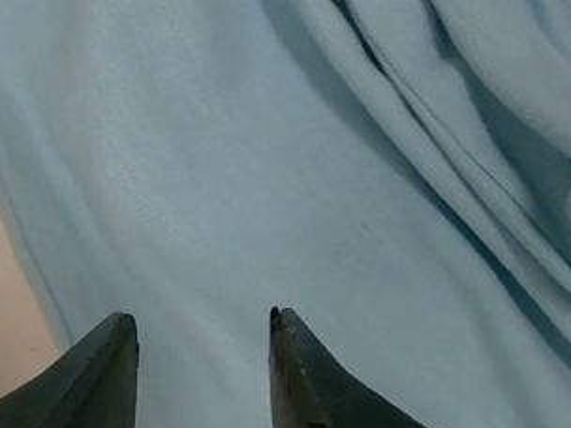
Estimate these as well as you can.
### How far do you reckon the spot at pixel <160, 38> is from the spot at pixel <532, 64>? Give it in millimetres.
127 millimeters

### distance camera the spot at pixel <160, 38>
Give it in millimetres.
261 millimeters

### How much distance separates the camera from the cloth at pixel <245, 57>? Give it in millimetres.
261 millimeters

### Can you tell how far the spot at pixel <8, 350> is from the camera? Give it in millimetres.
267 millimeters

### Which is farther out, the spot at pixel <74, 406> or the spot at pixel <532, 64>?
The spot at pixel <532, 64>

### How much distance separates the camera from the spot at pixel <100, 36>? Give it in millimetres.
263 millimeters

